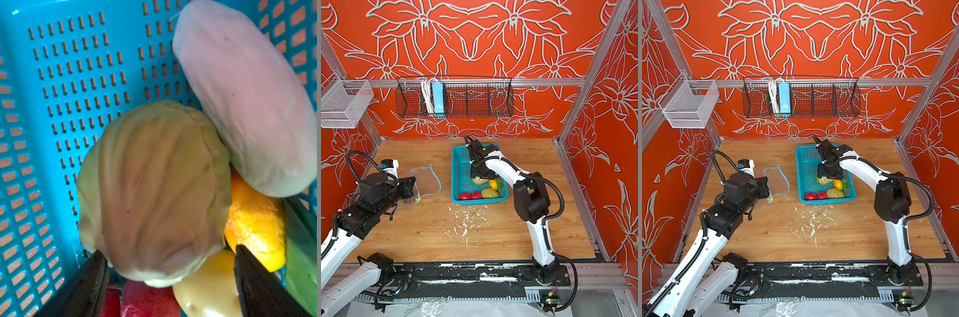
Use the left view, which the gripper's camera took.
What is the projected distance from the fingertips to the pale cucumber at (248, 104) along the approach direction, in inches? 1.1 inches
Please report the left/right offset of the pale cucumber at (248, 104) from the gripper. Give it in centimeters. 4.0 centimeters to the right
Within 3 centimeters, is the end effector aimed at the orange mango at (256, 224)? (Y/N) N
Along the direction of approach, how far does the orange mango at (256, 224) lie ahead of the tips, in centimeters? 2.3 centimeters
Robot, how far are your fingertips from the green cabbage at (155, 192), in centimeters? 4.0 centimeters
